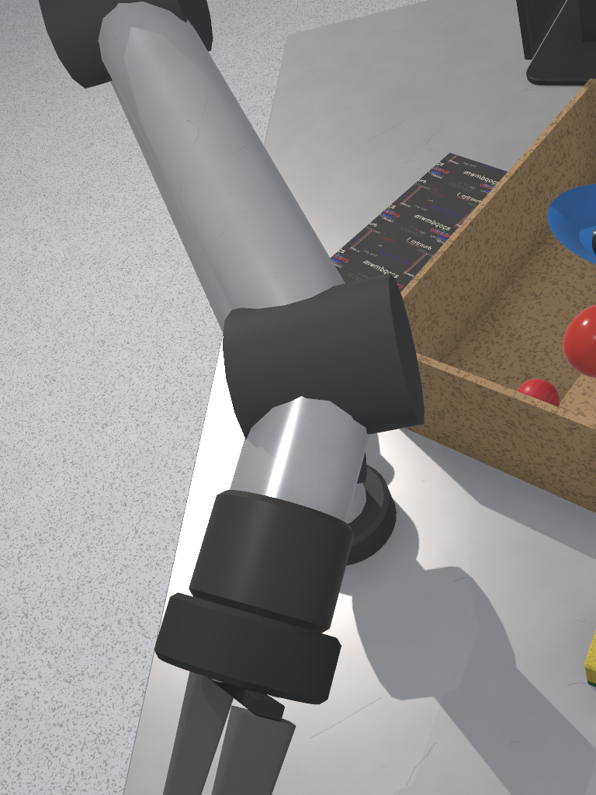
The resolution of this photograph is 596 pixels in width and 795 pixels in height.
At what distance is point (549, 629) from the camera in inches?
28.61

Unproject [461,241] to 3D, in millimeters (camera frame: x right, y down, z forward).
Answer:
(154, -147, 880)

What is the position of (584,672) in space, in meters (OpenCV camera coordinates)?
(0.214, 0.205, 0.697)

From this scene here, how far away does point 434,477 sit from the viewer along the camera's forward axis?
85.3 cm

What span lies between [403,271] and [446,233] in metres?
0.069

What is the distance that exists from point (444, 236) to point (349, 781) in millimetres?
578

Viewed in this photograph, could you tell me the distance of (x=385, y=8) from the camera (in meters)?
2.897

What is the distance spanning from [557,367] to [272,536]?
567 mm

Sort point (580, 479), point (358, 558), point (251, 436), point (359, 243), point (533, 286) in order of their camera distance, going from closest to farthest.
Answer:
point (251, 436)
point (580, 479)
point (358, 558)
point (533, 286)
point (359, 243)

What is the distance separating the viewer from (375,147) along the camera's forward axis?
1219 mm

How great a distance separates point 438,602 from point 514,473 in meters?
0.136

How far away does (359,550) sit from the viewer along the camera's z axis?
803 mm

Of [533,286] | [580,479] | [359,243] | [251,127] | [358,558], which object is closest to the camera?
[251,127]

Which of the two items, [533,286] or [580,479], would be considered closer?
[580,479]

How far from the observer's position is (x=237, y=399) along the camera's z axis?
0.415m

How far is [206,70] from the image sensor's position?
494 millimetres

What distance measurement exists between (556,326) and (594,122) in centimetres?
24.2

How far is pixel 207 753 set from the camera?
0.447 meters

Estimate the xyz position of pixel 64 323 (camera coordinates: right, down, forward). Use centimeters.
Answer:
(-58.8, -18.7, 235.4)

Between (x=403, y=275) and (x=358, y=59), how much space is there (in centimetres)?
52.8

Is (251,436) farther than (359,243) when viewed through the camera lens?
No

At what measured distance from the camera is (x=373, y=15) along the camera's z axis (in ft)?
4.758
